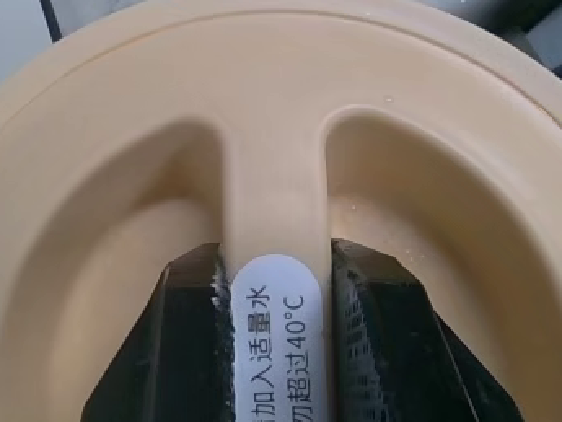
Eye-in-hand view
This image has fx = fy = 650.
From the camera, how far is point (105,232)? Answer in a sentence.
Measured from the camera, point (105,232) is 11.1 cm away.
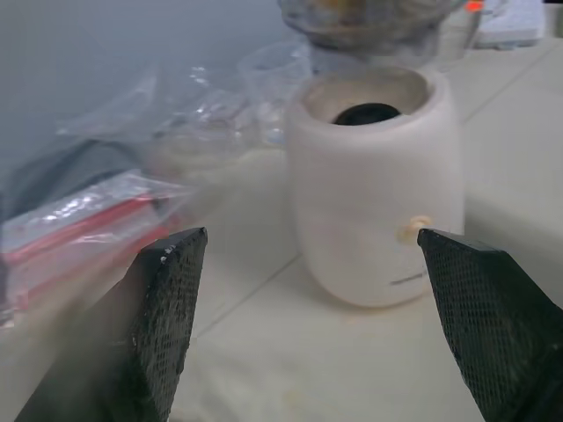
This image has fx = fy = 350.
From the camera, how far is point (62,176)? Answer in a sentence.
Measured from the camera, point (62,176) is 43.0 cm away.
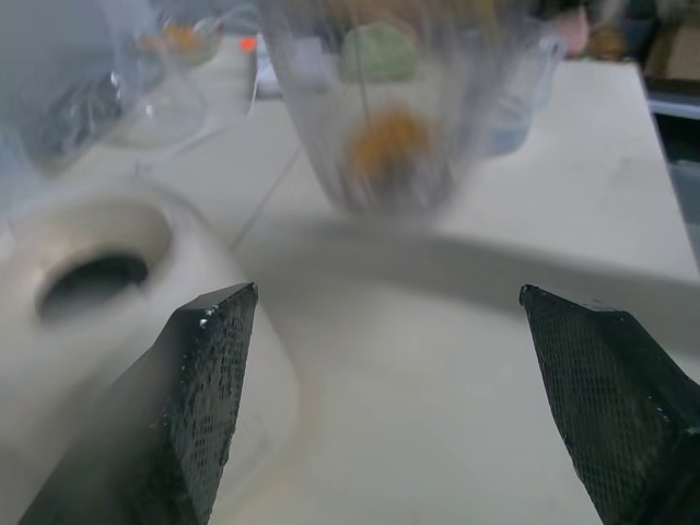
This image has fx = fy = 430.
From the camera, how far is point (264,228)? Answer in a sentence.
Measured from the camera, point (264,228) is 39.4 cm away.
